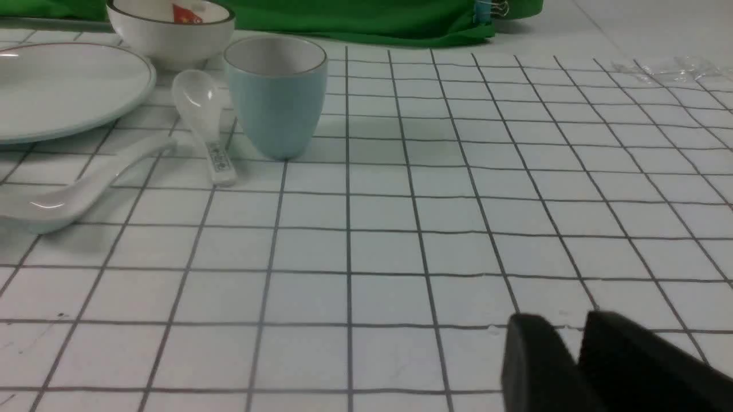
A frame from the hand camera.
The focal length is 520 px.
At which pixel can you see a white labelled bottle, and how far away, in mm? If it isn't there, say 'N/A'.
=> N/A
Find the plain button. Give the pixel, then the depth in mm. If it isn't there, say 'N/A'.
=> N/A
At which pixel can you see an unmarked spoon, and how far away, in mm? If it isn't there, say 'N/A'.
=> (69,191), 362 mm
